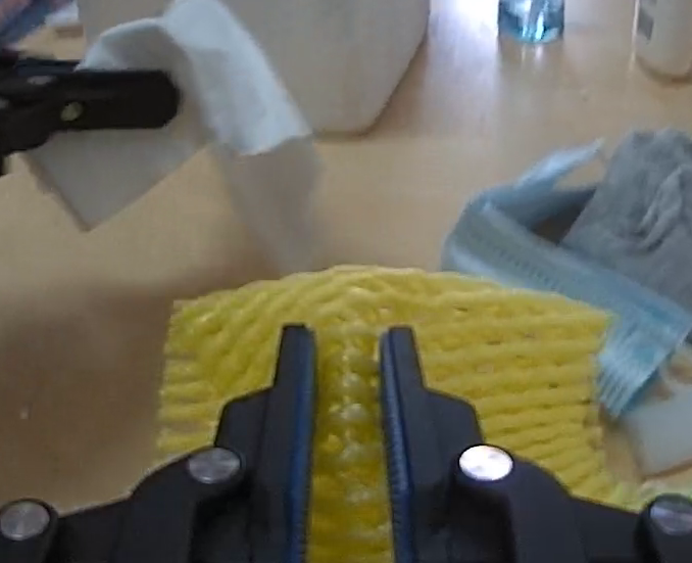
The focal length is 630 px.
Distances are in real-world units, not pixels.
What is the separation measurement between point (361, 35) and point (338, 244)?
0.108 metres

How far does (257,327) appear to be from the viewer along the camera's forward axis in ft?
0.457

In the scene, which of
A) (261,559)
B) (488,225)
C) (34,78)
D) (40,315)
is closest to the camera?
(261,559)

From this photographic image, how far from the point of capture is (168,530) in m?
0.068

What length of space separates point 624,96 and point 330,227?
202 millimetres

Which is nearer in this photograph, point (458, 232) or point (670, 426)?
point (670, 426)

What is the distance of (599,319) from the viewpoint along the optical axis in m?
0.145

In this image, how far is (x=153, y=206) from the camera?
11.75 inches

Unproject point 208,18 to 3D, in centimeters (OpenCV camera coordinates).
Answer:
(-4.4, -8.3, 18.5)

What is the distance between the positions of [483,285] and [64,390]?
0.159 metres

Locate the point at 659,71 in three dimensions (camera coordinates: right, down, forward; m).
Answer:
(0.199, -0.126, 0.343)

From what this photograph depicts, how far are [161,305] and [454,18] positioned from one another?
1.077 feet

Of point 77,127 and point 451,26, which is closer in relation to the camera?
point 77,127

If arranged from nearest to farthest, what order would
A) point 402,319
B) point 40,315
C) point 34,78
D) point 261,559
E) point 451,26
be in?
point 261,559 < point 402,319 < point 34,78 < point 40,315 < point 451,26

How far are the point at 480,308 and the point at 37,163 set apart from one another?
0.149m

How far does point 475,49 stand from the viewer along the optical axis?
400mm

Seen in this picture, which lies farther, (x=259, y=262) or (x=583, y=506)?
(x=259, y=262)

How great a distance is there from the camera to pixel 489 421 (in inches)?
5.13

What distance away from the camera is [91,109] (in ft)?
0.586

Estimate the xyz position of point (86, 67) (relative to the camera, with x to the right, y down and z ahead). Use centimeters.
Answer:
(-8.6, -6.8, 18.5)

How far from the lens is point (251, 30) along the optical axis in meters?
0.294

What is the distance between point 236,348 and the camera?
0.140m

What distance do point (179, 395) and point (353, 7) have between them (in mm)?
209
